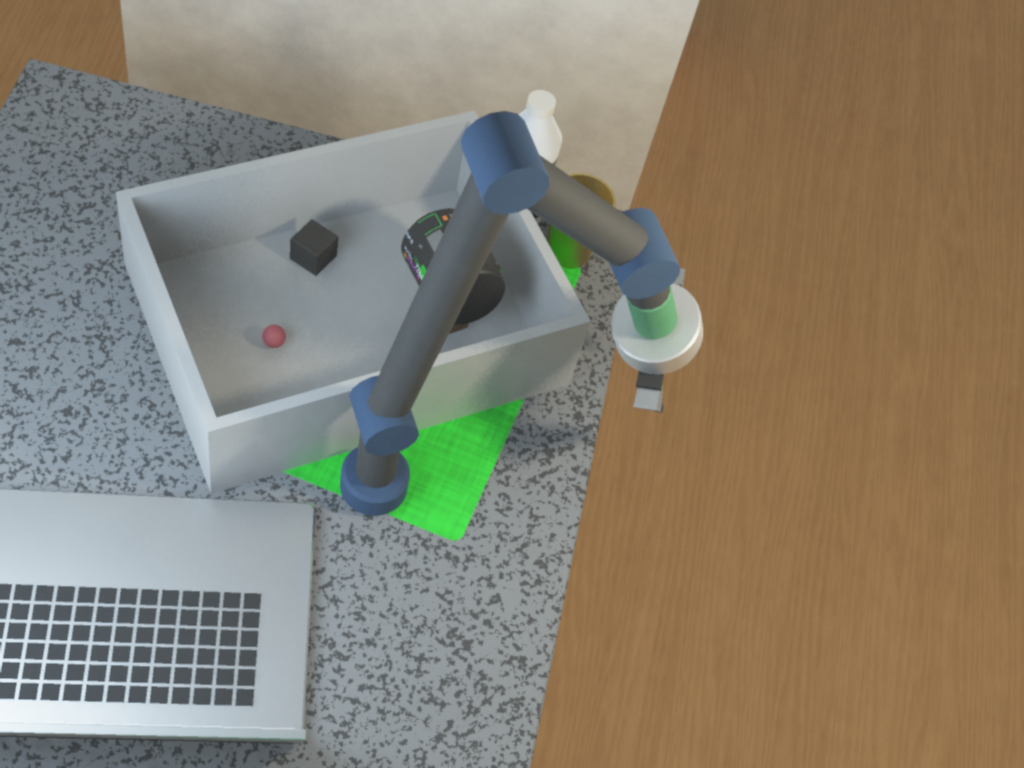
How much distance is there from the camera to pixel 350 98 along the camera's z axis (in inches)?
81.85

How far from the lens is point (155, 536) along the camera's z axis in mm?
1386

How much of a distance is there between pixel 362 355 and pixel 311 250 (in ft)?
0.423

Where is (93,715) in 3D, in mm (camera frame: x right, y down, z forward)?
(-372, 295, 1284)

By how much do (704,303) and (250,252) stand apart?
3.640ft

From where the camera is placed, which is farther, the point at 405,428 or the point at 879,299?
the point at 879,299

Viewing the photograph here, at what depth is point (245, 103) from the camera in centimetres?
213.2

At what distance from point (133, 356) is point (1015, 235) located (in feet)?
5.973

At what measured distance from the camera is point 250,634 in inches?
52.99

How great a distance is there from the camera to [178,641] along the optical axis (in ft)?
4.370

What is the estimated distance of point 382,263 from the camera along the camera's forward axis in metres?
1.615

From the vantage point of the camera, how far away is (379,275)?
160.5cm

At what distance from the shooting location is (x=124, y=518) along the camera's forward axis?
1.392 m

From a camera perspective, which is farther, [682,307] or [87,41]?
[87,41]

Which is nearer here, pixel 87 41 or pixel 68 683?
pixel 68 683

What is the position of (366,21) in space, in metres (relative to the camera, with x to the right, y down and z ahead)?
(-0.197, -0.490, 1.952)

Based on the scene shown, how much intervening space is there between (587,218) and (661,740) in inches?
45.02
